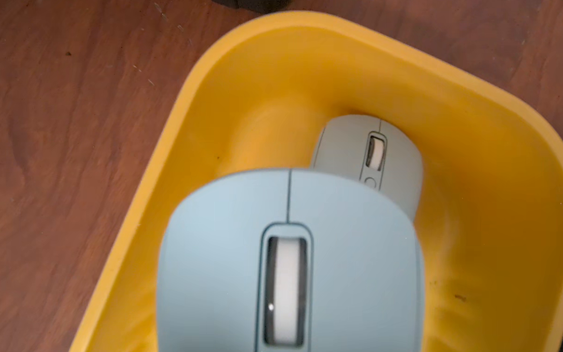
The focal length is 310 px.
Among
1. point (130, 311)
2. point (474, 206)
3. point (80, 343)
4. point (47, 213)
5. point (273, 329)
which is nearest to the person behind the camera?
point (273, 329)

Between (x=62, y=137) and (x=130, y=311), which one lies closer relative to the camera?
(x=130, y=311)

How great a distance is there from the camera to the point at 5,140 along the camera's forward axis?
0.188 metres

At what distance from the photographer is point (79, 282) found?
179 mm

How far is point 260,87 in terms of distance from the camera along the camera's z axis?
0.162 metres

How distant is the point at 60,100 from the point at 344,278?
0.658 feet

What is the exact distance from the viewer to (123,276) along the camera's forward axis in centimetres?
12.2

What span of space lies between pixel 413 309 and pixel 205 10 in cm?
19.4

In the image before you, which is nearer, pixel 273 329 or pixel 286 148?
pixel 273 329

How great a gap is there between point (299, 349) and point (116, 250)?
0.088m

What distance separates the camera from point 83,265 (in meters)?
0.180

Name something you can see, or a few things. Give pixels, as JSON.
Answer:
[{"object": "pale blue mouse", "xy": [287, 305]}]

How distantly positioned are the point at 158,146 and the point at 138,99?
84mm

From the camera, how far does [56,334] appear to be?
0.176 m

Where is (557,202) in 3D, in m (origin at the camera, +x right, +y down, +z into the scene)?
(0.109, 0.010, 0.118)

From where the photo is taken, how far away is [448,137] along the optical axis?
145 mm

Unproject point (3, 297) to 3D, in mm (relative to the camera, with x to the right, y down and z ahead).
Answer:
(-155, 64, 178)

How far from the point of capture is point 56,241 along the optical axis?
7.15 inches
